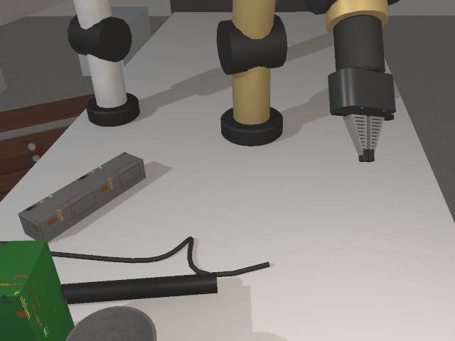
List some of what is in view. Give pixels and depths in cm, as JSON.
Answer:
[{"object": "box", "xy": [82, 197], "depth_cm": 70.2}]

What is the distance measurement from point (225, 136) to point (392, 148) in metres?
0.32

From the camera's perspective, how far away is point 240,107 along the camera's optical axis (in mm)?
878

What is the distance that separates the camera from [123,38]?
3.022ft

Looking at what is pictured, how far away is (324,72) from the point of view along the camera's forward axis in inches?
47.10

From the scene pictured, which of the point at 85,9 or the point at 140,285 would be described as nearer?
the point at 140,285

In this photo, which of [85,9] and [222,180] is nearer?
[222,180]

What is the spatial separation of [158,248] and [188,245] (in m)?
0.04

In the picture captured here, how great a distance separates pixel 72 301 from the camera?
1.844ft

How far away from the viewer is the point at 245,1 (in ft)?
2.47

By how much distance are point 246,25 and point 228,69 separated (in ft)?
0.28

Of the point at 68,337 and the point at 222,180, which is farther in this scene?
the point at 222,180

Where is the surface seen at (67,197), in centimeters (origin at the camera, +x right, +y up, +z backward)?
(-24.2, -4.1, -70.0)

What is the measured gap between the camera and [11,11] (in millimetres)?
4901

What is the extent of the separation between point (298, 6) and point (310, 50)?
17.30 inches

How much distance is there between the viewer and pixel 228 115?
3.042ft

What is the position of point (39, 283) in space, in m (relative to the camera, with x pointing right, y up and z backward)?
(-0.171, -0.103, -0.423)

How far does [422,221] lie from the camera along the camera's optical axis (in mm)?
684
